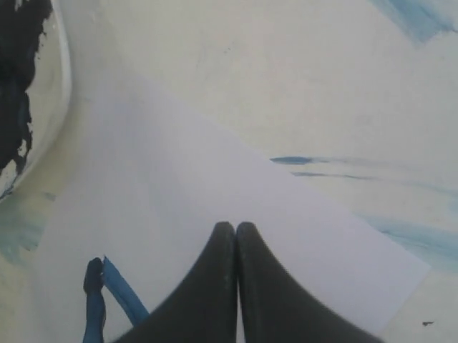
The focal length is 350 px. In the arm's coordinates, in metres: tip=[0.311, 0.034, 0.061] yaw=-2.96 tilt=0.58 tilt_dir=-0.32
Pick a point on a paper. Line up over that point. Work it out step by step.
Paper: at (162, 174)
Spot straight below the gripper: (281, 222)
Offset right in the picture ≈ -0.070 m
Offset up in the picture ≈ 0.016 m
Picture right, in the arm's axes = (cos(yaw), sin(yaw)) = (cos(-2.96), sin(-2.96)) = (-0.984, -0.181)
Picture up, in the arm's axes = (-sin(yaw), cos(yaw)) = (0.181, -0.984)
Move = offset right × picture right + offset up × picture up = -0.070 × (-0.984, -0.181) + 0.016 × (0.181, -0.984) = (0.072, -0.003) m
New position = tip + move = (0.311, 0.034) + (0.072, -0.003) = (0.383, 0.031) m
Distance to move = √(0.072² + (-0.003)²) = 0.072 m
Lined up to begin with (within 0.02 m)? 0.072 ≥ 0.02, so no
